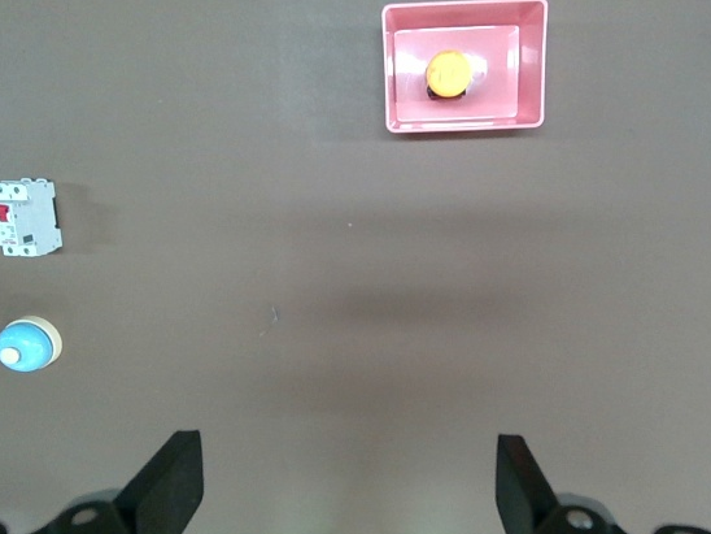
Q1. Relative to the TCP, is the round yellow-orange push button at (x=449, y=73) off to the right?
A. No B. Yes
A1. B.

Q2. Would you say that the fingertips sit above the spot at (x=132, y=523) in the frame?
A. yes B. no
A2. A.

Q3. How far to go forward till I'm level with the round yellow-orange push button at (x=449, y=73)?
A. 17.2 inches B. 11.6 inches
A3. B.

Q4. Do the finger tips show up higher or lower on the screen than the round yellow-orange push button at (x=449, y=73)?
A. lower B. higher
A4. A.

